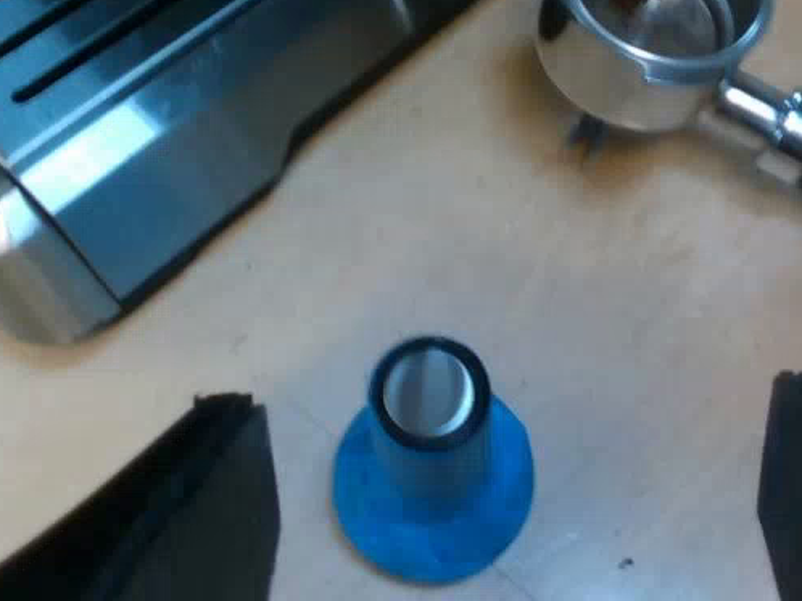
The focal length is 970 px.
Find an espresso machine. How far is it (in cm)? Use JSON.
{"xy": [205, 36], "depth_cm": 25.2}
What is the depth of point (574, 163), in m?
0.306
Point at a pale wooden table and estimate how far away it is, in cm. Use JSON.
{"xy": [609, 279], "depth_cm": 28.6}
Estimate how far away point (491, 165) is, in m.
0.304
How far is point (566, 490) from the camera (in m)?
0.255
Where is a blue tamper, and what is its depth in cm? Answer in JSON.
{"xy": [430, 466], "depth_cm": 19.4}
